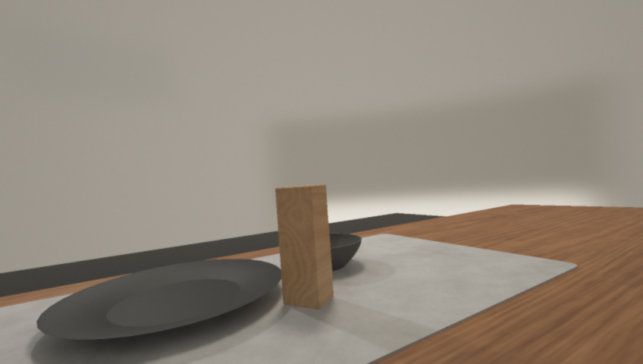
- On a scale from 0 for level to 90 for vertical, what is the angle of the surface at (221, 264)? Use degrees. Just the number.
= 15
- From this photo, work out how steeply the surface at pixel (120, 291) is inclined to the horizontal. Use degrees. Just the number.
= 18
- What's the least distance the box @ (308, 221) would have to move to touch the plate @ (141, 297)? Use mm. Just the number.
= 7
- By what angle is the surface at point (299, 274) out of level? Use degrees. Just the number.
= 90
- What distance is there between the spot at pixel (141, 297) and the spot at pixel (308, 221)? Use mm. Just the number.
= 210
